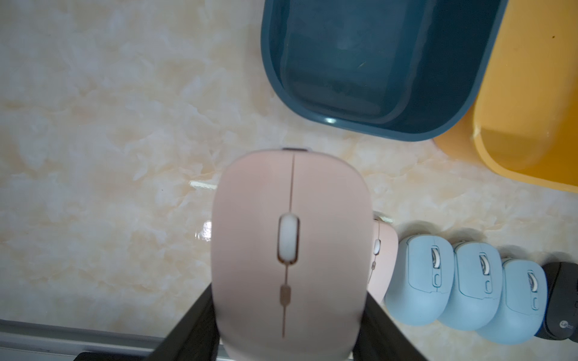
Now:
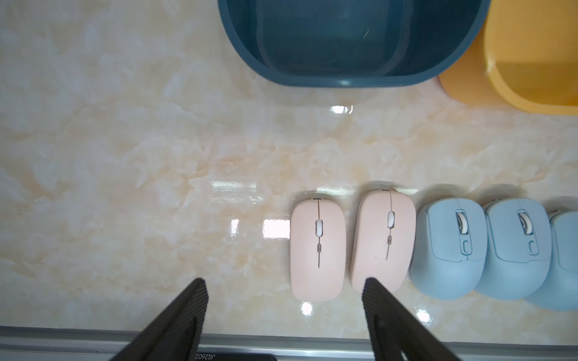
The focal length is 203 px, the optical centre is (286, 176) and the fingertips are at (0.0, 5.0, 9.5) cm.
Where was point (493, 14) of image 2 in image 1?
[481, 97]
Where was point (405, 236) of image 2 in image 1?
[387, 264]
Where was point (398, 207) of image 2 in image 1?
[384, 236]
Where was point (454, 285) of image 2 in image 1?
[422, 313]
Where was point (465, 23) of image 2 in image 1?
[459, 100]
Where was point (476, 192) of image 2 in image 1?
[448, 232]
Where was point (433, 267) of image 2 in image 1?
[407, 295]
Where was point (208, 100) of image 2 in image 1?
[224, 108]
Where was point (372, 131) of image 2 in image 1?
[370, 164]
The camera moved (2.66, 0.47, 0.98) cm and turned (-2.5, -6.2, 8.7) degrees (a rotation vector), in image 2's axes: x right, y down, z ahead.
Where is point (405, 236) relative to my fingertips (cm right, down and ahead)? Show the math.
In image 1: (387, 264)
Lens distortion: small
Corrected for the turn = (387, 264) rotated by (2.5, 6.2, -8.7) degrees = (426, 240)
Shift in x = 426 − 405 = 21 px
Pixels from centre = 426 − 286 = 140 px
Depth = (focal length × move right − pixels from centre × move ahead) ÷ shift = (203 × 2.66 − 140 × 0.98) ÷ 21 = (539.98 − 137.2) ÷ 21 = 402.78 ÷ 21 = 19.2 cm
Right of the camera ≈ 11.3 cm
Down from the camera ≈ 5.3 cm
From the fingertips = (right, down, depth) − fingertips = (11.3, 5.3, 19.2) − (0.0, 5.0, 9.5) = (11.3, 0.3, 9.7) cm
Would closing now pinch that exact spot? no
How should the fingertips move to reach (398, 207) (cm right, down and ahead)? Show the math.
In image 1: (384, 236)
Lens distortion: small
Corrected for the turn = (384, 236) rotated by (2.5, 6.2, -8.7) degrees = (419, 212)
Shift in x = 419 − 398 = 21 px
Pixels from centre = 419 − 286 = 133 px
Depth = (focal length × move right − pixels from centre × move ahead) ÷ shift = (203 × 2.66 − 133 × 0.98) ÷ 21 = (539.98 − 130.34) ÷ 21 = 409.64 ÷ 21 = 19.5 cm
Right of the camera ≈ 10.8 cm
Down from the camera ≈ 2.8 cm
From the fingertips = (right, down, depth) − fingertips = (10.8, 2.8, 19.5) − (0.0, 5.0, 9.5) = (10.8, -2.2, 10.0) cm
Would closing now pinch that exact spot? no
